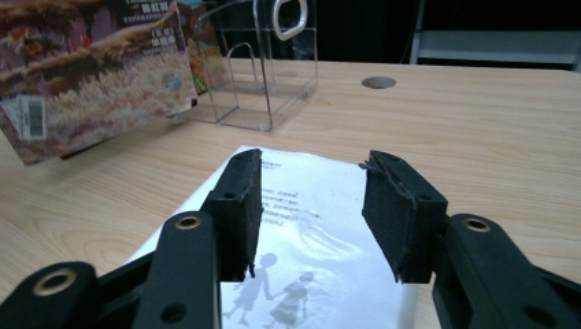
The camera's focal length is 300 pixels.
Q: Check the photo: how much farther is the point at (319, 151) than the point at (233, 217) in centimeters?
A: 23.5
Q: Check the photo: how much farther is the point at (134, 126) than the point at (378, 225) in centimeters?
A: 26.6
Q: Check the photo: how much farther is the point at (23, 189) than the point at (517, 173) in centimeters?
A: 5.9
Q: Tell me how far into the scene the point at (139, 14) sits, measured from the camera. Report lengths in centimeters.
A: 32.6
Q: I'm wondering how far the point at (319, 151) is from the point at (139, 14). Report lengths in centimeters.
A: 25.0
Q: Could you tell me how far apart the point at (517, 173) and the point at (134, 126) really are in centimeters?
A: 40.0
